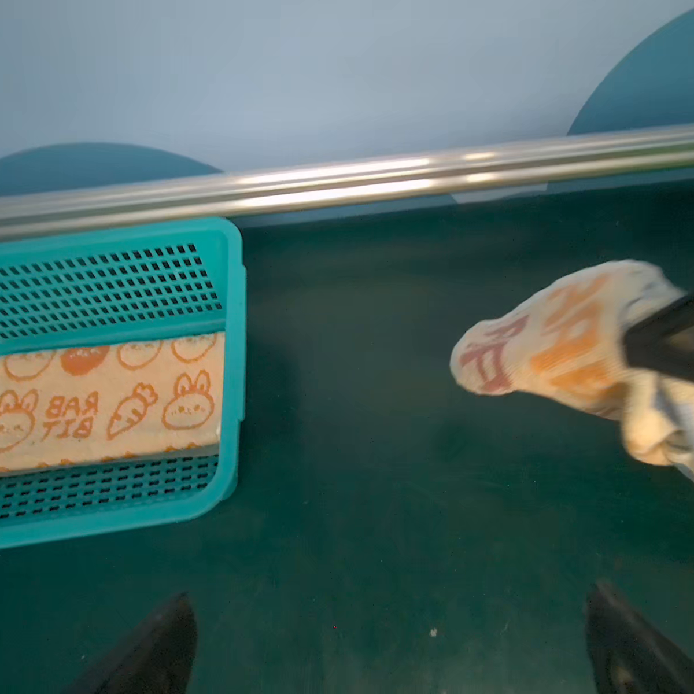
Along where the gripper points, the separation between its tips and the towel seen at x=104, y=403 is 26.3 cm.
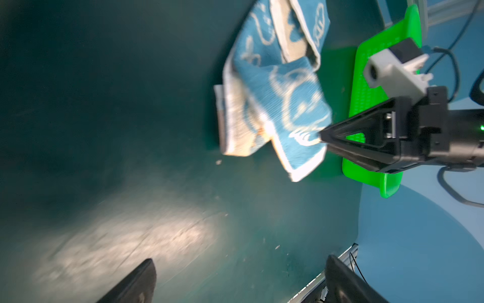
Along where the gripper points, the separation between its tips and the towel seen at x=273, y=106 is 10.8 cm.
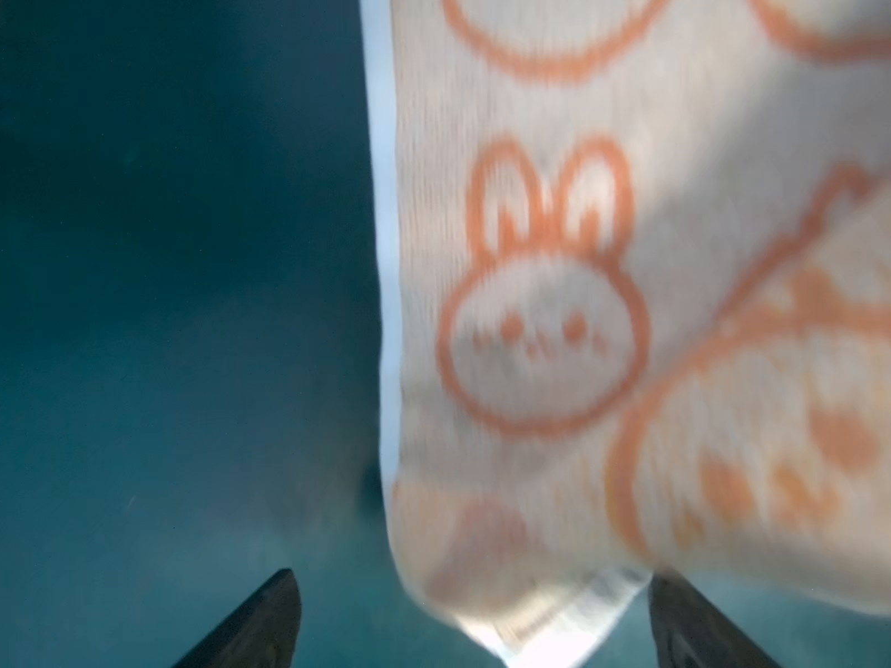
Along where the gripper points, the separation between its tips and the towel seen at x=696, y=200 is 2.3 cm.
